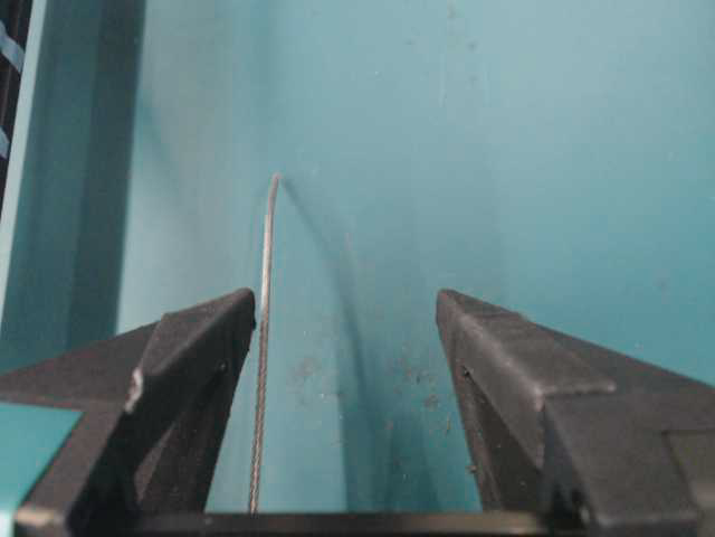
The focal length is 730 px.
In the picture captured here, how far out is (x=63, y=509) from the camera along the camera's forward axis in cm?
7.8

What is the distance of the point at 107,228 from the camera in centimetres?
21.7

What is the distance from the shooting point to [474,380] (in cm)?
12.7

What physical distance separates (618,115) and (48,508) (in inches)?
7.81

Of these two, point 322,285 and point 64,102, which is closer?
point 322,285

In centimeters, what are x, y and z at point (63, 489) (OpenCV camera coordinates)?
(-3.1, 2.3, 7.8)

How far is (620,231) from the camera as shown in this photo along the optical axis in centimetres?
21.0

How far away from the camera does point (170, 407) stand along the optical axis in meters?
0.10

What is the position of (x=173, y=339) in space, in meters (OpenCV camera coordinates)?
(-0.028, 0.010, 0.114)

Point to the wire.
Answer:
(263,335)

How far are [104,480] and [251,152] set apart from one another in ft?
0.51

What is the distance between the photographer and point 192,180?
0.22 meters

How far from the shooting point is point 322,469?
0.19 m

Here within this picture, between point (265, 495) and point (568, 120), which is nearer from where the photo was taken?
point (265, 495)

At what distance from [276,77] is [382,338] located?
0.300 feet

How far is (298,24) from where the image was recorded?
0.24 m

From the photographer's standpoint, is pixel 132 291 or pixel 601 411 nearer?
pixel 601 411

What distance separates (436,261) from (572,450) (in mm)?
131
